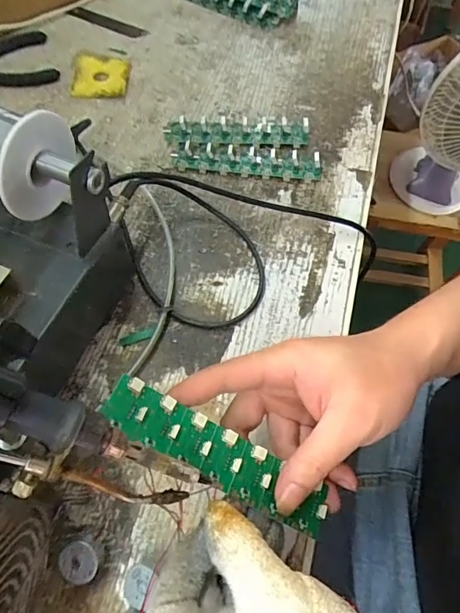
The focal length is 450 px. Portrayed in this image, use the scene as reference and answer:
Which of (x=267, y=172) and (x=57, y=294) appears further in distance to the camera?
(x=267, y=172)

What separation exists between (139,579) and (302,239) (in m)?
0.278

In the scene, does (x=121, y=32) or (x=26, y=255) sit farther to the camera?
(x=121, y=32)

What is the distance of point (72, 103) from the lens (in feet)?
1.478

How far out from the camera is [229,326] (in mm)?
351

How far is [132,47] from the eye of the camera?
488 millimetres

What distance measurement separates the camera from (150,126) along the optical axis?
0.440 metres

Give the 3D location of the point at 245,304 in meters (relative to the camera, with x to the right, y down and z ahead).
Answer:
(0.012, -0.002, 0.360)

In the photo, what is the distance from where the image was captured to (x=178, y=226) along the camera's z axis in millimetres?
389

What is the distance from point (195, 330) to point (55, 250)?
11.8 centimetres

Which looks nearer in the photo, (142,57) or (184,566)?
(184,566)

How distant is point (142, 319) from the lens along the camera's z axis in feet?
1.151

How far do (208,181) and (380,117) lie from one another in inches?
7.64

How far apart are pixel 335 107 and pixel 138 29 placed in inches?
9.34

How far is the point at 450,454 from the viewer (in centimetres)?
40.0

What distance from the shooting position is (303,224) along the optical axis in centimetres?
39.4

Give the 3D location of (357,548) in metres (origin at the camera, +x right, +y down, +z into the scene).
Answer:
(0.123, 0.234, 0.431)

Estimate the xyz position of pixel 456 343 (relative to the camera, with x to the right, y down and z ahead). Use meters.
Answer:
(0.142, 0.023, 0.278)

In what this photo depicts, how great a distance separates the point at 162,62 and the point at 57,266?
306 millimetres

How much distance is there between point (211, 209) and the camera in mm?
388

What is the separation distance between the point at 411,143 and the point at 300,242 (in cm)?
59.5

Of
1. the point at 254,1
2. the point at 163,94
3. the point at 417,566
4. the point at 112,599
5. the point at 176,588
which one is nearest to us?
the point at 176,588

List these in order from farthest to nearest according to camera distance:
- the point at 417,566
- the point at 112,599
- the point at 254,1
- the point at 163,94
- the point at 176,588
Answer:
the point at 254,1
the point at 163,94
the point at 417,566
the point at 112,599
the point at 176,588
